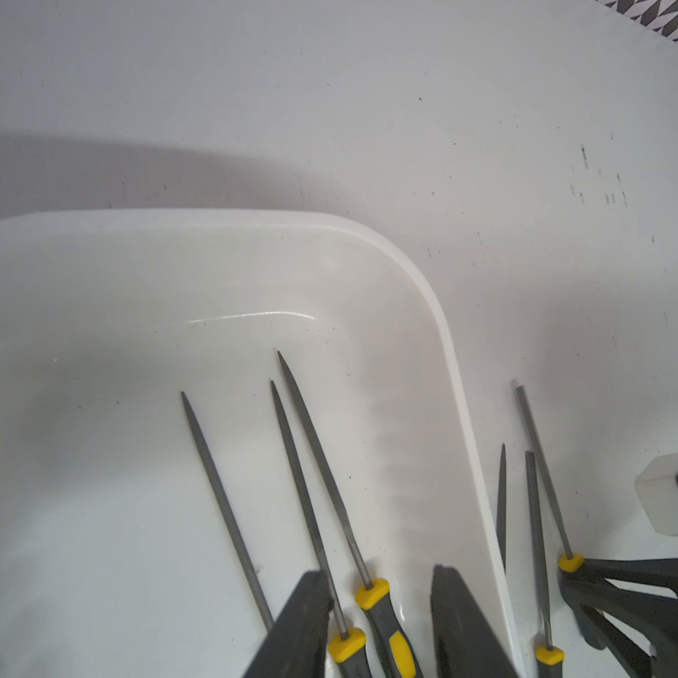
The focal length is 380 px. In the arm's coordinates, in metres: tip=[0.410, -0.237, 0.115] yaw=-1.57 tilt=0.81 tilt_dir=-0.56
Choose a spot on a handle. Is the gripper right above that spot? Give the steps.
Handle: pixel (373, 599)
Going straight down, the gripper lands at: (351, 569)
Gap right in the image ~ 0.061 m
Gap up in the image ~ -0.044 m
Image right, in the arm's axes = (cos(yaw), sin(yaw)) = (cos(-1.57), sin(-1.57)) = (0.001, -1.000)
Image up, in the arm's axes = (-sin(yaw), cos(yaw)) = (1.000, 0.001)
Move = gap right * image right + gap up * image up = 0.061 * (0.001, -1.000) + (-0.044) * (1.000, 0.001) = (-0.044, -0.061) m
Target = tip + move = (0.410, -0.237) + (-0.044, -0.061) = (0.366, -0.298) m
Distance to move = sqrt((-0.044)**2 + (-0.061)**2) = 0.075 m
Lined up (within 0.02 m)? 0.075 >= 0.02, so no
